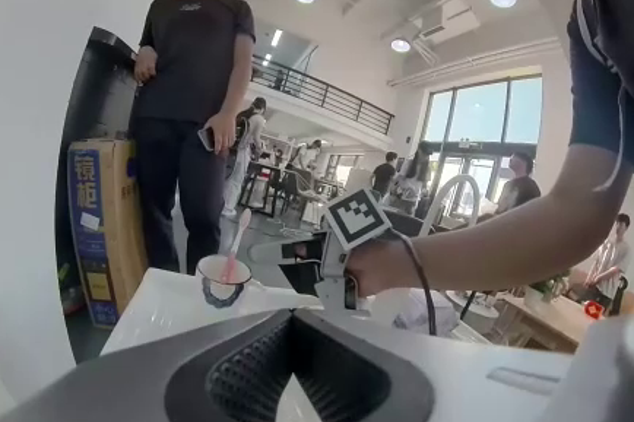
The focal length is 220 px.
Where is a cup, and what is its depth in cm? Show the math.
Pixel: (221, 295)
Opposite edges: (197, 267), (242, 293)
Apparent span = √((242 − 197)² + (293 − 267)²) = 52 px
Actual span ≈ 6.7 cm
Depth = focal length × actual span / apparent span = 220 × 6.7 / 52 = 28.3 cm
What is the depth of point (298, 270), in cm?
30.8
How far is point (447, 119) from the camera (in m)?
4.833
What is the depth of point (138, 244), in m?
0.756
